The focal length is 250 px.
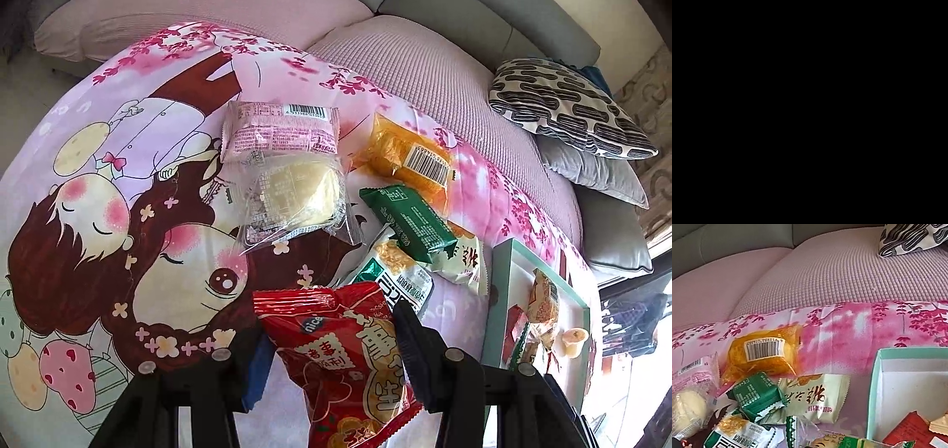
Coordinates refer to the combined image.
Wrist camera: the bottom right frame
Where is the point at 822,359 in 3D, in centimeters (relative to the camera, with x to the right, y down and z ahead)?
(1.5, 2.8, 29.6)

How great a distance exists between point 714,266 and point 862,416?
927 mm

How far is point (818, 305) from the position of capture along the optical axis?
439 mm

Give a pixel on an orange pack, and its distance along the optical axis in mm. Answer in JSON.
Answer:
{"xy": [763, 353], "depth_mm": 277}

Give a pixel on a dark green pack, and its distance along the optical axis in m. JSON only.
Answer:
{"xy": [755, 397], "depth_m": 0.220}

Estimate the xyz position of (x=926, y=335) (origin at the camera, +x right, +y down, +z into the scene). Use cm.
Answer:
(14.0, -0.7, 28.4)

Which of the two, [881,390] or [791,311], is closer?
[881,390]

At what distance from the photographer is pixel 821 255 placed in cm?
60.5

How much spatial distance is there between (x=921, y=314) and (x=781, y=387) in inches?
8.21

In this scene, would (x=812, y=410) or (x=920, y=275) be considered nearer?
(x=812, y=410)

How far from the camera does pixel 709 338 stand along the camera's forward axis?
1.396ft

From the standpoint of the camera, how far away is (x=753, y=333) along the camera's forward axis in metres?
0.29

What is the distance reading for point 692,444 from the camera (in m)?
0.25

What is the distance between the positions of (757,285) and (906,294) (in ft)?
1.14

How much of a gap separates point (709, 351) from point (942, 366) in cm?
33.8

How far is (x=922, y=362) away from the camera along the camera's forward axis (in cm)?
23.6

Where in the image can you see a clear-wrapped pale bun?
(682, 405)

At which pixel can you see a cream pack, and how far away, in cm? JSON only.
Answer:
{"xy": [811, 397], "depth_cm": 22.6}

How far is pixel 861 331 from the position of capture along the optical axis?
12.51 inches

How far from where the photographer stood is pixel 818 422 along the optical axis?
0.704ft

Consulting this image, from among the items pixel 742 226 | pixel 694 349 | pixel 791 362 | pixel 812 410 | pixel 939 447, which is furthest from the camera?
pixel 742 226
